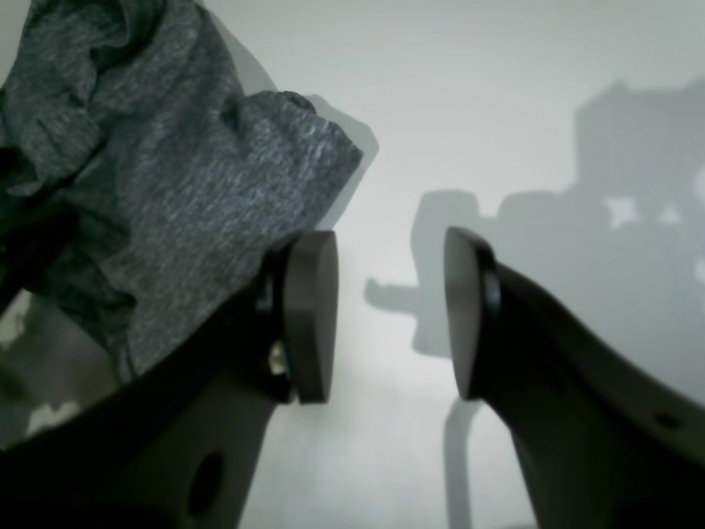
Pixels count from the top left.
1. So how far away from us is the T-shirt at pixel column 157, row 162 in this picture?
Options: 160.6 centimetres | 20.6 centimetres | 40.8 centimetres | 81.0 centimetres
20.6 centimetres
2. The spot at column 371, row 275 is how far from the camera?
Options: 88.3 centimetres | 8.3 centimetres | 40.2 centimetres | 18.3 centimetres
18.3 centimetres
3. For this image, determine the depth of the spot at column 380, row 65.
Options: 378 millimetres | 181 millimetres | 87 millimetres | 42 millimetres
181 millimetres
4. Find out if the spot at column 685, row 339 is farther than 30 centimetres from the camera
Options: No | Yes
No
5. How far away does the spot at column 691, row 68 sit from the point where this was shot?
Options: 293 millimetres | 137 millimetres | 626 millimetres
137 millimetres
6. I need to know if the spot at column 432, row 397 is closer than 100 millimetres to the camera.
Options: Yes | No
No
